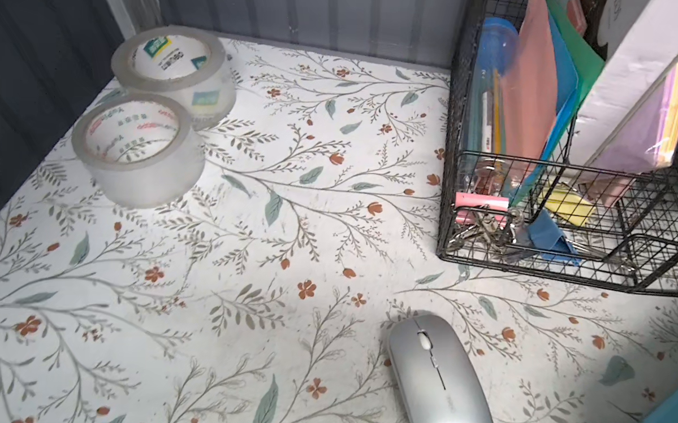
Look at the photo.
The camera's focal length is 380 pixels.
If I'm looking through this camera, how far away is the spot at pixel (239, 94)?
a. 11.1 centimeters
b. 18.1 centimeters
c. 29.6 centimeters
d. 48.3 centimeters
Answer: d. 48.3 centimeters
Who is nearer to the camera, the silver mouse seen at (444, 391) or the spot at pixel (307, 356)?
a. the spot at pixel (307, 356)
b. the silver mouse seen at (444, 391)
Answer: b. the silver mouse seen at (444, 391)
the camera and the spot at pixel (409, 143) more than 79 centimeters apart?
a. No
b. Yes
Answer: a. No
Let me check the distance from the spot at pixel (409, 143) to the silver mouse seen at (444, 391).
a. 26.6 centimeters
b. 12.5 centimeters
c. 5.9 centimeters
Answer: a. 26.6 centimeters
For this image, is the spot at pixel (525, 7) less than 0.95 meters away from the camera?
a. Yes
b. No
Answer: a. Yes
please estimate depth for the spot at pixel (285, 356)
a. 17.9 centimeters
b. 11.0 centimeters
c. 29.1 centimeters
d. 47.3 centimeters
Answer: c. 29.1 centimeters
